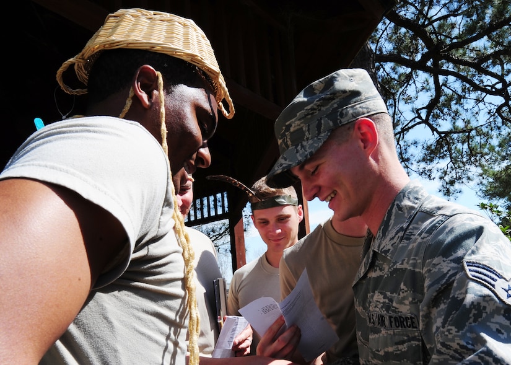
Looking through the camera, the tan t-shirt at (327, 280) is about 1.5 metres away.
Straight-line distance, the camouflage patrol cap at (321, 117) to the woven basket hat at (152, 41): 0.4 metres.
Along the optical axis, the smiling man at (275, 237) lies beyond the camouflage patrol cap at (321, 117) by 0.8 metres.
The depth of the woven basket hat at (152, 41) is 1.0 metres.
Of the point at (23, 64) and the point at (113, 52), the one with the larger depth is the point at (23, 64).
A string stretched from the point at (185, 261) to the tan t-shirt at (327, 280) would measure 0.6 metres.
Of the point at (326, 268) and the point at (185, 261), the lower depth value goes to the point at (185, 261).
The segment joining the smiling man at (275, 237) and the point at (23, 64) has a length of 1.2 metres.
